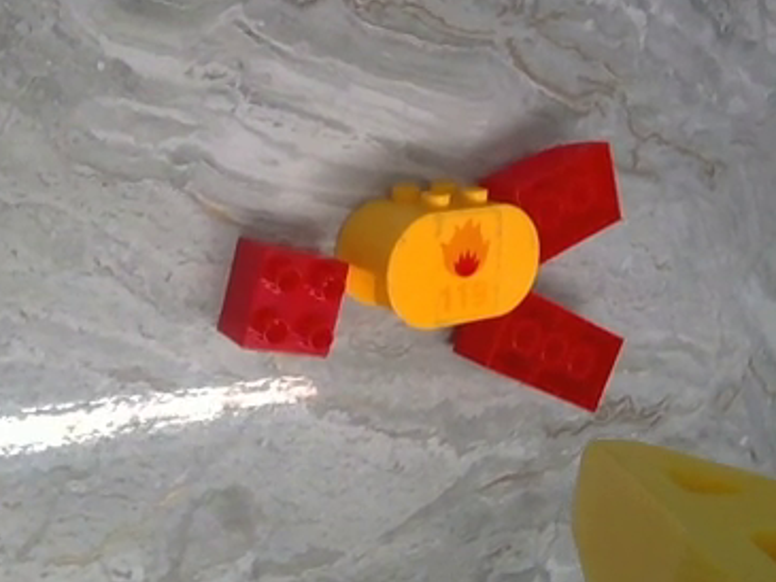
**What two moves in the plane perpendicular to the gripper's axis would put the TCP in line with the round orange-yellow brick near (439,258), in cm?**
The alignment correction needed for the round orange-yellow brick near (439,258) in the gripper's frame is 5.1 cm right and 6.7 cm down.

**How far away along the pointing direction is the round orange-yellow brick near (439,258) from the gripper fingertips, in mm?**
I'd say 160 mm.

